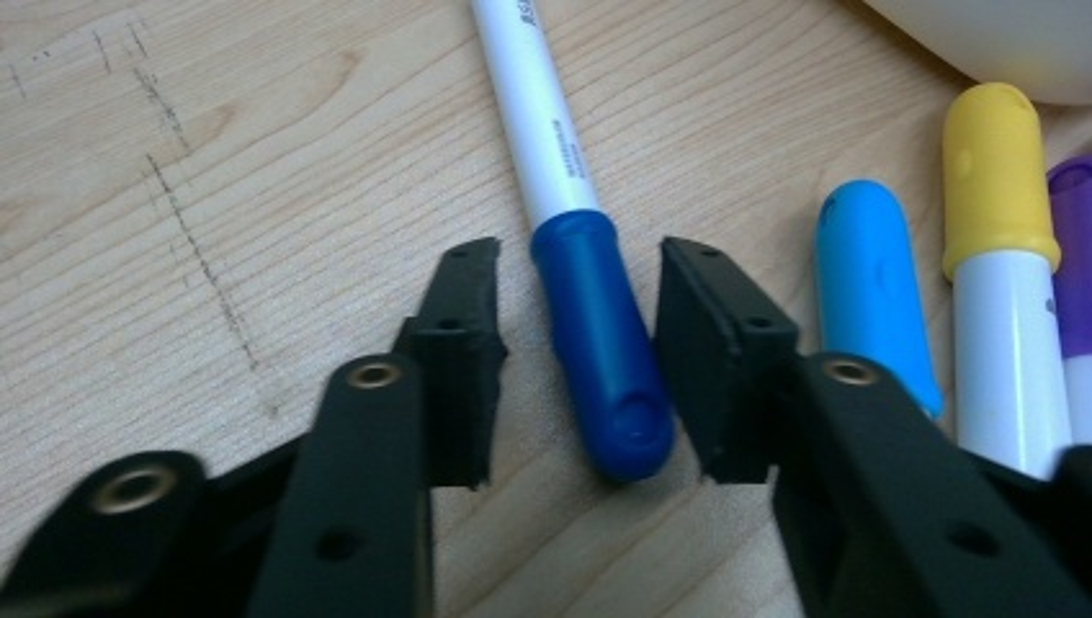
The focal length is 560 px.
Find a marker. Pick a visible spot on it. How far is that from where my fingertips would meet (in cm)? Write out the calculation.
Where the fingertips would meet: pixel (570, 284), depth ≈ 10.8 cm
Marker: pixel (601, 336), depth ≈ 9.7 cm
Forward = object depth − fingertip depth = 9.7 − 10.8 = -1.1 cm
Right of the fingertips ≈ 0.5 cm
Down from the fingertips ≈ 0.9 cm
Straight-line distance = √(forward² + right² + down²) = √((-1.1)² + 0.5² + 0.9²) = 1.5 cm
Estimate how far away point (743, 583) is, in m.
0.091
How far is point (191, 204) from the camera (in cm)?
12.4
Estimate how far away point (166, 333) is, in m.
0.111
